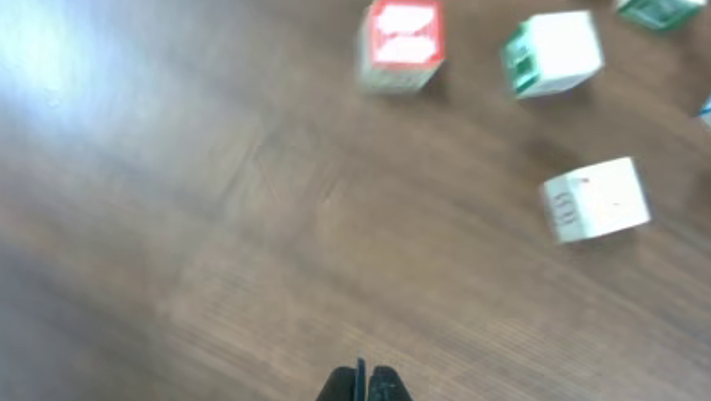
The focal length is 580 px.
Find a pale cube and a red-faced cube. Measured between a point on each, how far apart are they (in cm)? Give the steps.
Pale cube: pixel (593, 198), depth: about 25.5 cm
Red-faced cube: pixel (401, 31), depth: about 25.3 cm
Offset across the image: about 11.1 cm
Depth offset = 25.5 - 25.3 = 0.2 cm
Straight-line distance = sqrt(offset across the image^2 + depth offset^2) = sqrt(11.1^2 + 0.2^2) = 11.1 cm
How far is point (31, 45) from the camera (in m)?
0.249
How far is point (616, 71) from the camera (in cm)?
30.7
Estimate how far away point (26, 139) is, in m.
0.241
